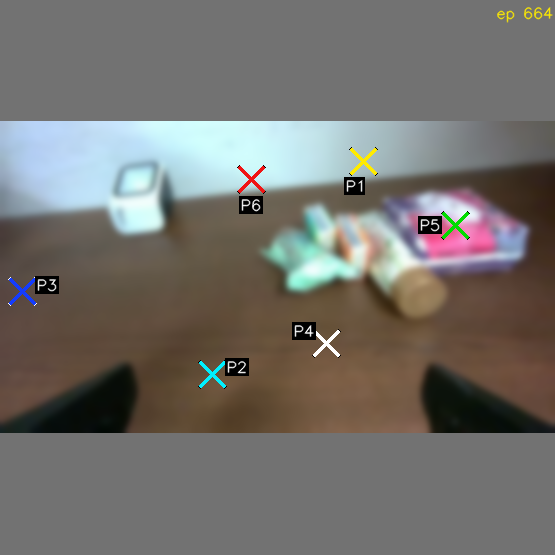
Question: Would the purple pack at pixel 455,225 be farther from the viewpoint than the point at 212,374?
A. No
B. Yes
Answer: B

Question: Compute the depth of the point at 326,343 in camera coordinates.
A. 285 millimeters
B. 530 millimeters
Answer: A

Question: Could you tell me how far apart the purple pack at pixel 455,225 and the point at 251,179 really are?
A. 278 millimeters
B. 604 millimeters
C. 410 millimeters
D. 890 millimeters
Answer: C

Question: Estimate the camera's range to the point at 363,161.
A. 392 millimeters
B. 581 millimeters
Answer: B

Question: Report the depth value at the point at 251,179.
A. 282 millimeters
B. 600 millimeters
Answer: B

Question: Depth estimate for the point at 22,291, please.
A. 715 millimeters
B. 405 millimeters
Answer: B

